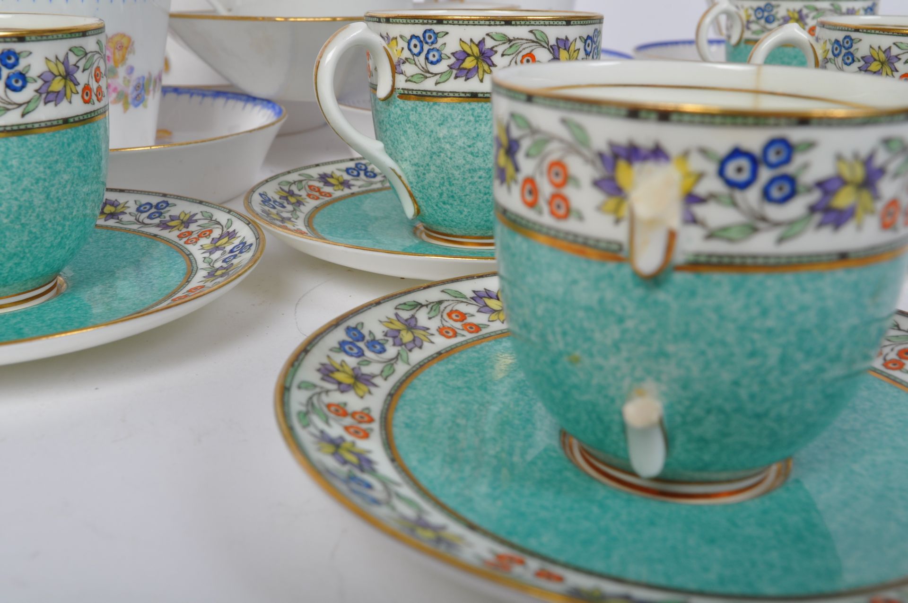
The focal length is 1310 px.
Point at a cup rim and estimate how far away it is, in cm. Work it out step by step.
Position in the image: (481, 13)
Endpoints: (365, 13), (603, 17)
Apparent size = √((603 − 365)² + (17 − 13)²) = 238 px
Physical size ≈ 6.1 cm
Depth = focal length × physical size / apparent size = 1310 × 6.1 / 238 = 33.6 cm
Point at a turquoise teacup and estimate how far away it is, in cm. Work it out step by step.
Position in the image: (443, 102)
Endpoints: (388, 181), (506, 12)
Apparent size = √((506 − 388)² + (181 − 12)²) = 206 px
Physical size ≈ 5.2 cm
Depth = focal length × physical size / apparent size = 1310 × 5.2 / 206 = 33.1 cm
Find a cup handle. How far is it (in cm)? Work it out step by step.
Position in the image: (382, 93)
Endpoints: (337, 32), (408, 217)
Apparent size = √((408 − 337)² + (217 − 32)²) = 198 px
Physical size ≈ 5.1 cm
Depth = focal length × physical size / apparent size = 1310 × 5.1 / 198 = 33.7 cm
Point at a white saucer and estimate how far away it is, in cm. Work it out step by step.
Position in the image: (203, 144)
Endpoints: (108, 177), (286, 113)
Apparent size = √((286 − 108)² + (177 − 113)²) = 189 px
Physical size ≈ 5.7 cm
Depth = focal length × physical size / apparent size = 1310 × 5.7 / 189 = 39.5 cm
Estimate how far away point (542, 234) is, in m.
0.237
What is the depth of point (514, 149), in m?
0.240
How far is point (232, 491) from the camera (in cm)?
26.1
